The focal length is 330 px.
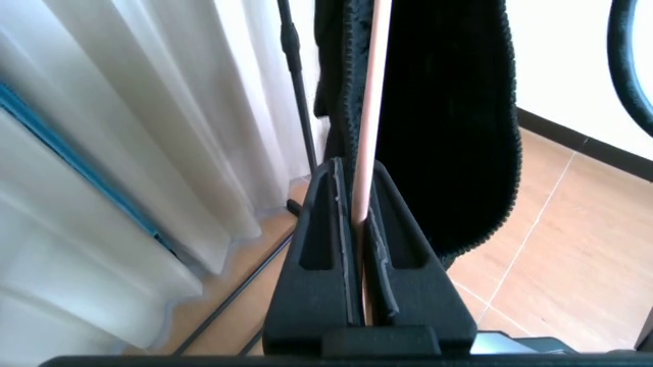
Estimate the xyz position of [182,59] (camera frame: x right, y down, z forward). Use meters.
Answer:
(-0.297, -0.259, 0.689)

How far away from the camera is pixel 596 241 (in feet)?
3.704

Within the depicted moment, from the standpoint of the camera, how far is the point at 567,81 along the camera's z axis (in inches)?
46.79

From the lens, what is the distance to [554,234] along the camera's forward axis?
3.807 feet

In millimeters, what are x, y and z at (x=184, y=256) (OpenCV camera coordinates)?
(-435, 227, 1025)

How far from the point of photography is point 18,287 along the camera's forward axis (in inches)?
25.72

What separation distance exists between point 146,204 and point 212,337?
0.539 m

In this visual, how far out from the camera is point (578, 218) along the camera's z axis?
118.4cm

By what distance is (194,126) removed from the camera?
79.7 centimetres

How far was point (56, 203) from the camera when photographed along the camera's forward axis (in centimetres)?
64.3

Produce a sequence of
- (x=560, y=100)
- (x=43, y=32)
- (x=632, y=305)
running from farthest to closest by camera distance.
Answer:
(x=560, y=100), (x=632, y=305), (x=43, y=32)

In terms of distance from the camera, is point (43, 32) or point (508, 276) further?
point (508, 276)

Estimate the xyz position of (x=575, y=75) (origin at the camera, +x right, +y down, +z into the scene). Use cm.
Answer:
(88.6, -37.8, 115.8)

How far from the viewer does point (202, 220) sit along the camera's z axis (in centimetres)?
99.9

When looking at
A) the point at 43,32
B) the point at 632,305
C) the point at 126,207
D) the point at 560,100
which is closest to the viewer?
the point at 43,32

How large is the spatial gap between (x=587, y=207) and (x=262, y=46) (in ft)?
4.123

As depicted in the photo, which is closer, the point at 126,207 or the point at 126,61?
the point at 126,61

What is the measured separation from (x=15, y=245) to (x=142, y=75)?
403 millimetres

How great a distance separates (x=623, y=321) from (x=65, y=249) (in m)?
1.501

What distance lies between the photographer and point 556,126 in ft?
4.358

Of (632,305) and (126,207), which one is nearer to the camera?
(126,207)

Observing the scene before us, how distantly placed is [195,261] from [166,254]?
0.480 ft

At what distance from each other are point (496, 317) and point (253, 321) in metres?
0.777
